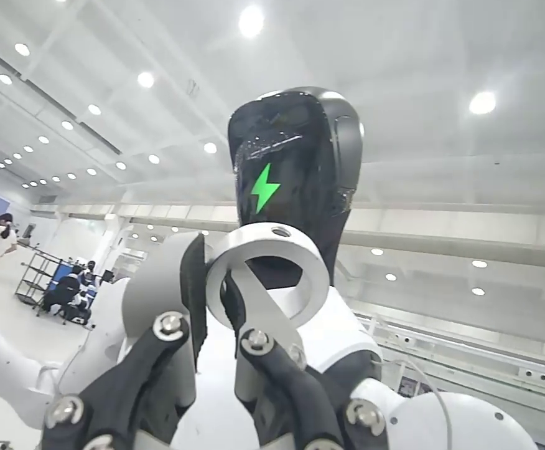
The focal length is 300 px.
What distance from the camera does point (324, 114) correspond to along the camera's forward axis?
1.185 feet

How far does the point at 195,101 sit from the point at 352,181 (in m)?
6.111

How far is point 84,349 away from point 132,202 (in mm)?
8876

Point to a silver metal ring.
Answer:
(255,242)

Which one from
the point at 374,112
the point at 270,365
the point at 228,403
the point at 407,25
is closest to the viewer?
the point at 270,365

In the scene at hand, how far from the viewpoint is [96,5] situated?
456.5cm

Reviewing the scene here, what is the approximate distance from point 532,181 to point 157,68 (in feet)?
22.640

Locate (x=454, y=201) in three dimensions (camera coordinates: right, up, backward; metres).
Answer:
(3.627, 0.458, -6.718)

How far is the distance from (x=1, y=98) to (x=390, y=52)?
8.752m

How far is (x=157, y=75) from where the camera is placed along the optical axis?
217.31 inches

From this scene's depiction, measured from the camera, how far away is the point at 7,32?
5146mm

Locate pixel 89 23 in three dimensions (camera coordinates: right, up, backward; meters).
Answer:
(-3.074, 3.483, -4.843)

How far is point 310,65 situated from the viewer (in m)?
4.979

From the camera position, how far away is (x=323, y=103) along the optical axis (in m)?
0.360

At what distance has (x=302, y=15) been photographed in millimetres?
4409

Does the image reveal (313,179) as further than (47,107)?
No

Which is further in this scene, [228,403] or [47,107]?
[47,107]

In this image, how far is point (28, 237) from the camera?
6.382 m
